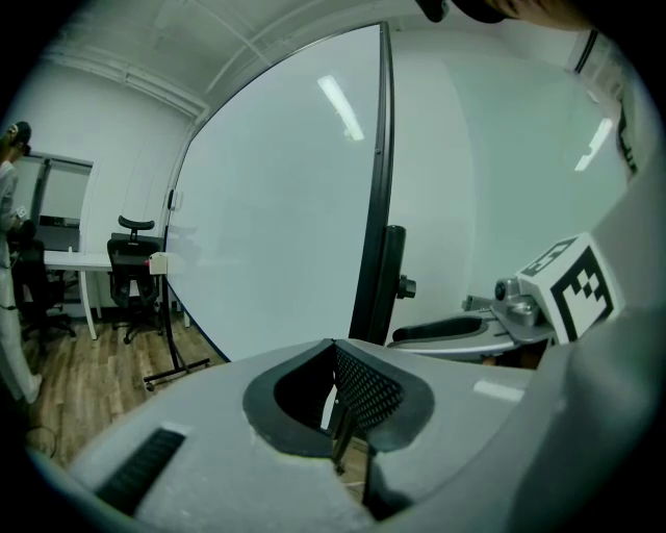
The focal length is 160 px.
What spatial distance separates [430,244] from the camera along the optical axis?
577mm

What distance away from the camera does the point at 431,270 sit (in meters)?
0.57

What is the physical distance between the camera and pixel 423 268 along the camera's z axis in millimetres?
588

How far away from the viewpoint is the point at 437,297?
0.56 metres

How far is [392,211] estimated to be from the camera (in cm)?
64.5

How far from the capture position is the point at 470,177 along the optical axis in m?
0.48

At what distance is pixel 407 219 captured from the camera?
0.62 meters
